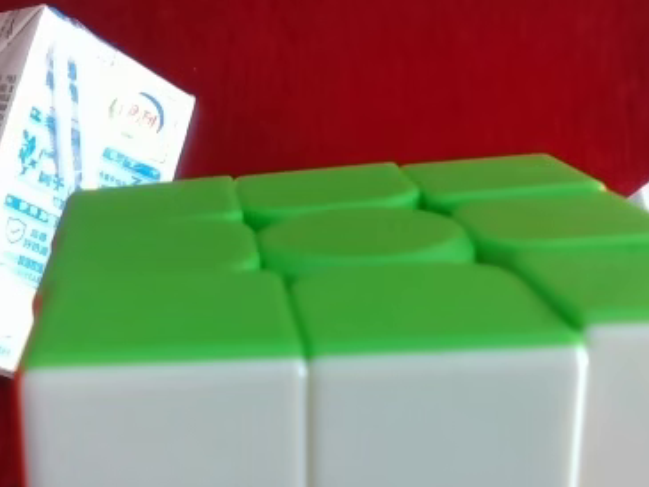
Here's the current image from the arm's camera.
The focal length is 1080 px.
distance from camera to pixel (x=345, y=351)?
6.7cm

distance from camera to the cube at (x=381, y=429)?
6.8cm

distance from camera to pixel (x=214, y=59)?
43.0cm

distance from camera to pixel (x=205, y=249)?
8.6cm

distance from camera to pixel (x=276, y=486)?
6.8cm

